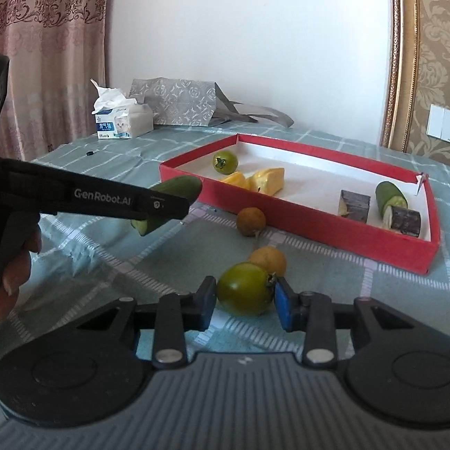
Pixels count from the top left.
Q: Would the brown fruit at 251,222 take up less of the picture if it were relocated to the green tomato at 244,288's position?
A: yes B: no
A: B
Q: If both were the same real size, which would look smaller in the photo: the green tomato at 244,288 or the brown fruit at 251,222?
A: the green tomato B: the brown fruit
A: B
